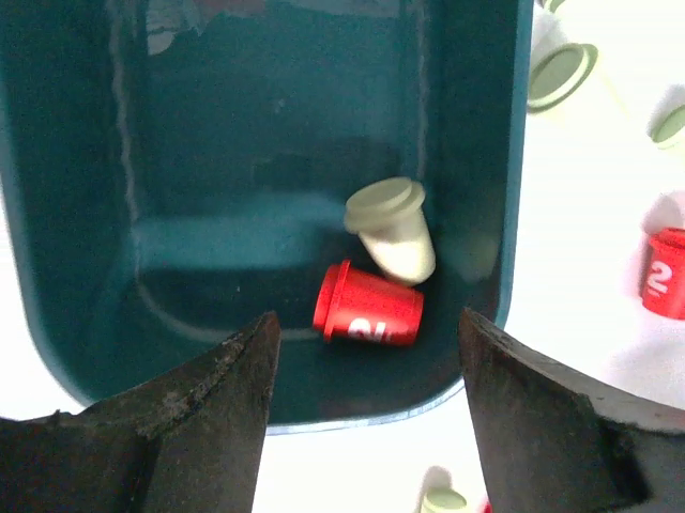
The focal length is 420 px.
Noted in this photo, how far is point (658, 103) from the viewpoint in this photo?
0.213 meters

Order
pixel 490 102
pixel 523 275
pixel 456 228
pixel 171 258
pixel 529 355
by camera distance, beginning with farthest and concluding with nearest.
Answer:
pixel 523 275
pixel 171 258
pixel 456 228
pixel 490 102
pixel 529 355

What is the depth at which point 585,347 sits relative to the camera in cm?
23.5

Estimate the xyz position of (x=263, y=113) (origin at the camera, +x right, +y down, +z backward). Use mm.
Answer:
(-35, -65, -187)

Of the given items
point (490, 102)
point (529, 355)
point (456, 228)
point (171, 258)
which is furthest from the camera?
point (171, 258)

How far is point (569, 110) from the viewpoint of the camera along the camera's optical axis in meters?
0.183

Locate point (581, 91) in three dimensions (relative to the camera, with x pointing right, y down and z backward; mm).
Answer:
(101, -71, -176)

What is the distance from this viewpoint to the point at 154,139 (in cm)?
18.4

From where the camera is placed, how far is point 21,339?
19.4 cm

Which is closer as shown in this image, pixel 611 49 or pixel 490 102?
pixel 490 102

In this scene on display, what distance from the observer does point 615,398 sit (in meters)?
0.074

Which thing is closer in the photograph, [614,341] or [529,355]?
[529,355]

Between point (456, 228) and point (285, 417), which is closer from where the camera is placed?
point (285, 417)

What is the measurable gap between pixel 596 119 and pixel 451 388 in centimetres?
14.1

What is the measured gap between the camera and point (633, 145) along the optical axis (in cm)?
21.6

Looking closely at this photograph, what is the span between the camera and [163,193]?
0.621ft

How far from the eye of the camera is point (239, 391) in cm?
10.4

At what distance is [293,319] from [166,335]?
0.193 ft

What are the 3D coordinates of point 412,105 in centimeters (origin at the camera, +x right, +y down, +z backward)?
(3.2, -7.0, -19.0)

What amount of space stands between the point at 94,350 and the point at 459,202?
15.1cm

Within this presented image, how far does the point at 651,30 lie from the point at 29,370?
34.5 centimetres

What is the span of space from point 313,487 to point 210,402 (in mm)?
173

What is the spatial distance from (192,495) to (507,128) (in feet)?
0.445
